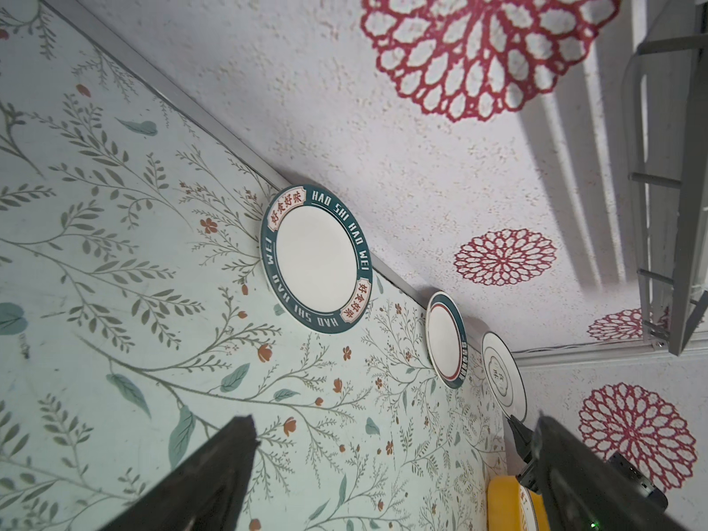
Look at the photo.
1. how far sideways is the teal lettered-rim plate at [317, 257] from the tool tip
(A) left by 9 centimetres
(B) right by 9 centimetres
A
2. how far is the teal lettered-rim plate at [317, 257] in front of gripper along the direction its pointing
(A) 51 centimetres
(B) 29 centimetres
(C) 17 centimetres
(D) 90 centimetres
B
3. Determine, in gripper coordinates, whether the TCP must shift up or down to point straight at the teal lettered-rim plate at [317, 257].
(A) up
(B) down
B
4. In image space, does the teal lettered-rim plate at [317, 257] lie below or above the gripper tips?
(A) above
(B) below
A
